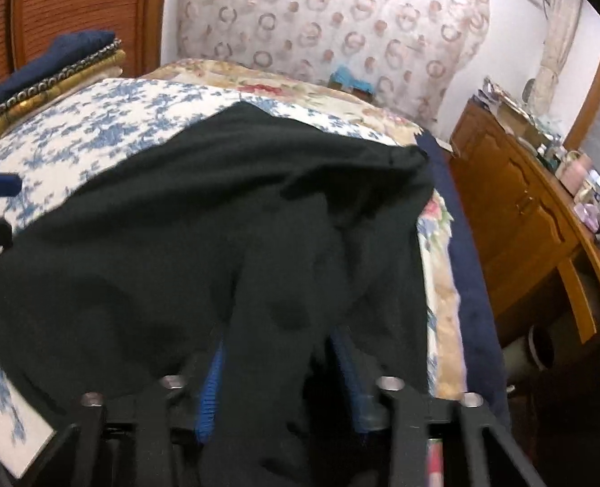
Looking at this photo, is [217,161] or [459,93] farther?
[459,93]

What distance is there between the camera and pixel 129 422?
0.051 metres

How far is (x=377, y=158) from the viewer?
21.7 cm

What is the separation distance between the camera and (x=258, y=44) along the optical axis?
1667mm

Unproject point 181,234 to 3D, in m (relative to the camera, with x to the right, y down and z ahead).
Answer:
(-0.071, -0.006, 0.157)

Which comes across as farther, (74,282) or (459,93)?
(459,93)

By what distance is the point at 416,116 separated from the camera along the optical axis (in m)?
1.819

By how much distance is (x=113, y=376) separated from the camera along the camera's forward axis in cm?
9.7

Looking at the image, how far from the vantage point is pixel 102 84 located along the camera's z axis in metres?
0.332

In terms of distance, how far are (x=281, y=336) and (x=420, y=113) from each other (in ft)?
7.129

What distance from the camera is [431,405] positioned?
6.3 cm

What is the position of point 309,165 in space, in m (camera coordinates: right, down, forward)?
(0.008, -0.057, 0.197)

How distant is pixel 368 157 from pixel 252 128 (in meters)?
0.109

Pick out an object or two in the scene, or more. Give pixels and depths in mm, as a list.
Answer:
- quilt [61, 148]: 205 mm
- black garment [179, 248]: 151 mm

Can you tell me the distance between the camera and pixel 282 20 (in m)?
1.513

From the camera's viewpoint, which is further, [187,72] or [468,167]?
[468,167]

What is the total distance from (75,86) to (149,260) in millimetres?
427

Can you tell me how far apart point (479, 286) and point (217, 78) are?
134.3cm
